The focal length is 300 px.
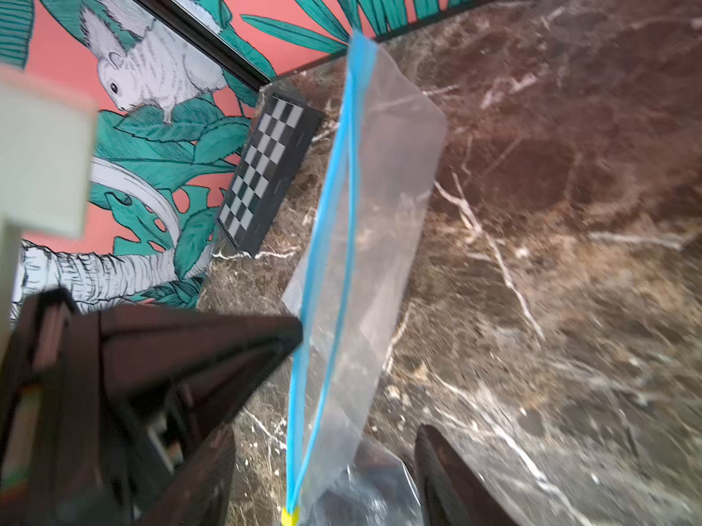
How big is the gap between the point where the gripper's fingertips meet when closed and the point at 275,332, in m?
0.05

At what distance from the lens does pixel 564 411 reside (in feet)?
0.70

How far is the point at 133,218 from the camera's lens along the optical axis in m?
0.53

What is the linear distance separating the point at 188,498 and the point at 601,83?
333 mm

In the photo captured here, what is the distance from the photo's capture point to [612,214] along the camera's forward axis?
222 millimetres

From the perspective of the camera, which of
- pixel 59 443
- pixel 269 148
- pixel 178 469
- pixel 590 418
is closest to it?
pixel 59 443

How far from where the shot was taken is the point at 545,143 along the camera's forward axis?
0.26 m

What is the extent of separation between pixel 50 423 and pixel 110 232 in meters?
0.58

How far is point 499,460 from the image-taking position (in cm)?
22.8

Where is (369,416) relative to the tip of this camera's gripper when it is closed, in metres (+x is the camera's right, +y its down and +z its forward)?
(0.026, 0.092, 0.205)

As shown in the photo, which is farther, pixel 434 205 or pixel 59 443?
pixel 434 205

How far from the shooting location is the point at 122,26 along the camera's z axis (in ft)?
1.54

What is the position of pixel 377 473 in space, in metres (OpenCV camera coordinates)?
(0.023, 0.186, 0.279)

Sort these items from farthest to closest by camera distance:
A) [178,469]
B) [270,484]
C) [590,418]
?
1. [270,484]
2. [590,418]
3. [178,469]

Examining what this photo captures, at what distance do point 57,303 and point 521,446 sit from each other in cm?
28.9

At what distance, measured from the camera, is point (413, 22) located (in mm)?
392

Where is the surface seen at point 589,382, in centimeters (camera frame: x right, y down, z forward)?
(15.4, 7.4, 20.9)

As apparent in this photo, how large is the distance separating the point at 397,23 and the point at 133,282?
2.038ft

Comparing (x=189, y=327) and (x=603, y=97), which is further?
(x=603, y=97)

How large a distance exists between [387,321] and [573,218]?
0.17m

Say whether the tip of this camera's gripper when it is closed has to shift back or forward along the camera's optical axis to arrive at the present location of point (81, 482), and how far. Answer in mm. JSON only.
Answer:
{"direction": "back", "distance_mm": 30}

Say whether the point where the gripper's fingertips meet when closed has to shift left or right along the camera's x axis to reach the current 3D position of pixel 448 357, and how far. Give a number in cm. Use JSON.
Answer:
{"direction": "right", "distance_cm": 9.2}

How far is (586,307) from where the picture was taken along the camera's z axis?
21.8 cm

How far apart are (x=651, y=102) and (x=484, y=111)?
0.11m

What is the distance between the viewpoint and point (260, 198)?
1.490 feet

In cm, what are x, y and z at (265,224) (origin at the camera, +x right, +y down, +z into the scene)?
(-14.2, -5.8, 47.1)

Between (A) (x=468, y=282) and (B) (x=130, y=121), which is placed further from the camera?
(B) (x=130, y=121)
